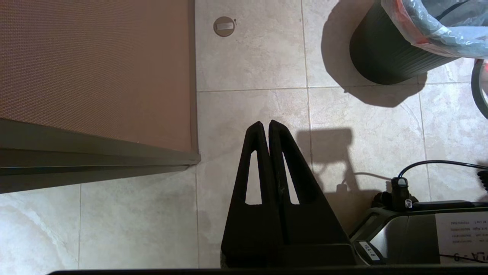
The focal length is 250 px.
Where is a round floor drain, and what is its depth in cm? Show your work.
Pixel: (224, 25)
Endpoints: (213, 26), (234, 26)
Span in the image = 234 - 213 = 21 px
Actual span ≈ 5.9 cm
Depth = focal length * actual span / span in the image = 250 * 5.9 / 21 = 70.2 cm
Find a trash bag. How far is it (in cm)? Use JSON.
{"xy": [458, 35], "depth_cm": 39.6}
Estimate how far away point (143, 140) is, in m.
0.317
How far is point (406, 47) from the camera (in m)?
0.481
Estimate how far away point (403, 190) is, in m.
0.434
